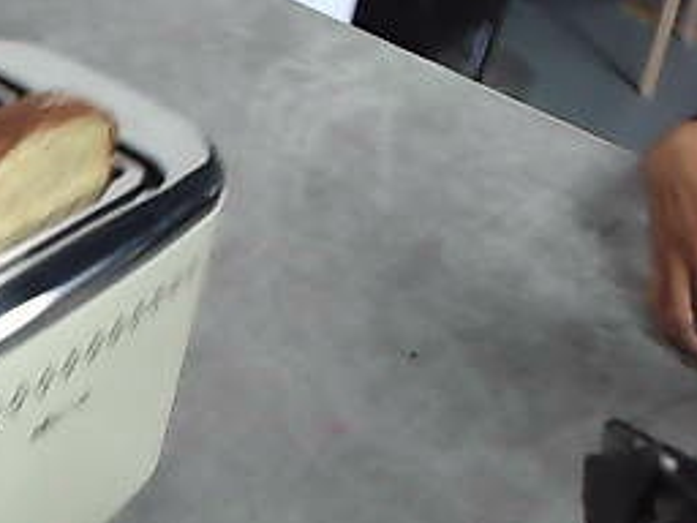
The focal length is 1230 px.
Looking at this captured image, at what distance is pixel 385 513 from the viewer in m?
0.623

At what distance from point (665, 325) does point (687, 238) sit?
0.056m

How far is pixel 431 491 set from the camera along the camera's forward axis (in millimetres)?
644

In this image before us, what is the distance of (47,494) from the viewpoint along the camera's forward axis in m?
0.471

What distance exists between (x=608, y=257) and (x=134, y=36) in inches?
15.88

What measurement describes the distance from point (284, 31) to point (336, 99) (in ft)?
0.375

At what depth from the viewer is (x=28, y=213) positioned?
420 millimetres

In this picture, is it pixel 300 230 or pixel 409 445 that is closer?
pixel 409 445

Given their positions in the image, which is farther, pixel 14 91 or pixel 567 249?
pixel 567 249

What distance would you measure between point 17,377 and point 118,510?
19.0 centimetres

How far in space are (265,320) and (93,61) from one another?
0.318 m

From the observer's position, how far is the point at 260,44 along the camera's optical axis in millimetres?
1025

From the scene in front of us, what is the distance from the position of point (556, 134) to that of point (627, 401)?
0.321 meters

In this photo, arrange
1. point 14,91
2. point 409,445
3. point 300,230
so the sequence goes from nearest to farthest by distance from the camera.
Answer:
1. point 14,91
2. point 409,445
3. point 300,230

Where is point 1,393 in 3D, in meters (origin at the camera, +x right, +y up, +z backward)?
(-0.114, -0.044, -0.399)

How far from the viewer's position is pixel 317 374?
69.5 cm

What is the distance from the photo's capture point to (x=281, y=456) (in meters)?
0.636

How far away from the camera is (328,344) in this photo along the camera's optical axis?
2.363 ft

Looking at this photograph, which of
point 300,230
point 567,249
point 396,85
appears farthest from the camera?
point 396,85

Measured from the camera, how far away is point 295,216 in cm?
82.1

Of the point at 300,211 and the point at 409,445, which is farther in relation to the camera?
the point at 300,211

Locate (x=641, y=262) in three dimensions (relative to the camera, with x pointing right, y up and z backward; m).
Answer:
(0.197, 0.000, -0.881)

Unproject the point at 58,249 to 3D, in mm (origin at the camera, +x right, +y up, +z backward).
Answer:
(-101, 4, -422)
